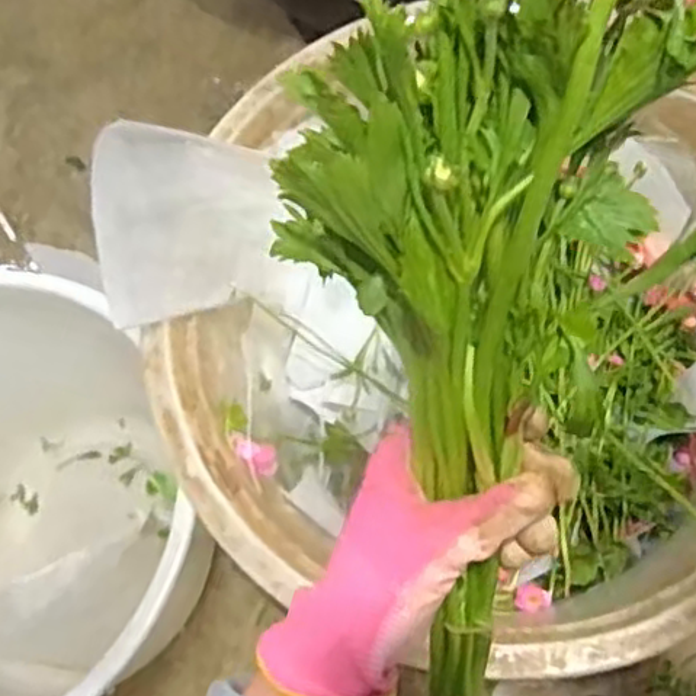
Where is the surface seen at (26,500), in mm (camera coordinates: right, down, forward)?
(-492, 235, 1528)

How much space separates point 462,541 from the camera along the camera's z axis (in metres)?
0.350

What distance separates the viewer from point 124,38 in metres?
1.862

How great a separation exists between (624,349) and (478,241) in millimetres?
902

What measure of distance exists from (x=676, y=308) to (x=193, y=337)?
2.001ft

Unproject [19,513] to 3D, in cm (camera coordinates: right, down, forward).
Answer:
(-50.1, 25.4, 152.4)

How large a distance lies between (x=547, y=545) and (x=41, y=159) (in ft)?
5.406

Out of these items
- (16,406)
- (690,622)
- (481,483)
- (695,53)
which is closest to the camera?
(695,53)

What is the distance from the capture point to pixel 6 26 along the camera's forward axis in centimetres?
188.8

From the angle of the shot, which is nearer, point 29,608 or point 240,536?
point 240,536

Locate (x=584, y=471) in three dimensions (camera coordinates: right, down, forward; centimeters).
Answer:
(31.1, 16.2, 116.7)

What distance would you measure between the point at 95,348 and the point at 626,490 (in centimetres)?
87.7

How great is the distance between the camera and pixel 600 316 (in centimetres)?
116.1

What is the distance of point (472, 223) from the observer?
0.315 m

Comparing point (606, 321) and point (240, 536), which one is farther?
point (606, 321)

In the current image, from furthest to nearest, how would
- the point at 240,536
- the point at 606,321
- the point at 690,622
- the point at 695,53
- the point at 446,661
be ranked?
the point at 606,321 > the point at 240,536 > the point at 690,622 > the point at 446,661 > the point at 695,53

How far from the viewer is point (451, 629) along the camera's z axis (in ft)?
1.299

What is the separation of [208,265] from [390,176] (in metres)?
0.704

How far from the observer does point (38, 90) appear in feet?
5.840

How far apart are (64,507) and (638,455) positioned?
898 millimetres

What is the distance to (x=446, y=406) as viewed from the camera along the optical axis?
1.144 feet

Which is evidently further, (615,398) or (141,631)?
(615,398)

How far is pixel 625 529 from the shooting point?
1166 mm
